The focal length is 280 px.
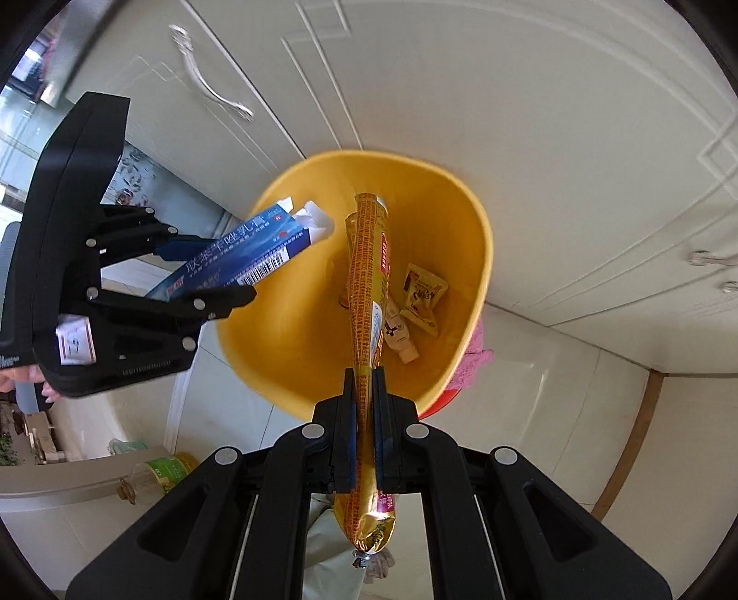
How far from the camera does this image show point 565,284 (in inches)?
12.30

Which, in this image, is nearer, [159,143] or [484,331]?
[159,143]

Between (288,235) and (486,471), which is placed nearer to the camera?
(486,471)

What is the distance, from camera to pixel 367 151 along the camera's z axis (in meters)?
0.225

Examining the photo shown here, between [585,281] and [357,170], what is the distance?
0.972ft

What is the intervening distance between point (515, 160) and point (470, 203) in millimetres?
50

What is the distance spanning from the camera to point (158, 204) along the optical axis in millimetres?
570

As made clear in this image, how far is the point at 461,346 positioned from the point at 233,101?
0.298m

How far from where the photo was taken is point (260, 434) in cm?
72.5

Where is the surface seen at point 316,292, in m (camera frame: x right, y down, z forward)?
(-0.072, -0.015, 0.393)

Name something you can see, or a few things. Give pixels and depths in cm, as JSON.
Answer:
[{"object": "oil bottle", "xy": [157, 476], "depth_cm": 56.5}, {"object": "small tan packet", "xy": [422, 296], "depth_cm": 38.7}, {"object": "pink cloth", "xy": [475, 360], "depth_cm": 40.8}, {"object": "yellow bin", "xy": [295, 351], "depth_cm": 32.4}, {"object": "long golden sausage wrapper", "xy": [367, 286], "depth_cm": 13.3}, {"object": "small white tube", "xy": [399, 337], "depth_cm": 40.1}]

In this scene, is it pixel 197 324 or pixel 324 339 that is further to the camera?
pixel 324 339

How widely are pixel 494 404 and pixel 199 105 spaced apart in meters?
0.763

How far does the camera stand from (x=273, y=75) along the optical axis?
0.518ft

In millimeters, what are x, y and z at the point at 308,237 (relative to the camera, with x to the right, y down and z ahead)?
(-40, -45, 185)

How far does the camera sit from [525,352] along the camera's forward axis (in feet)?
1.944

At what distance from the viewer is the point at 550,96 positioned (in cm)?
9.6

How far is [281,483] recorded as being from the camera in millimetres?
53
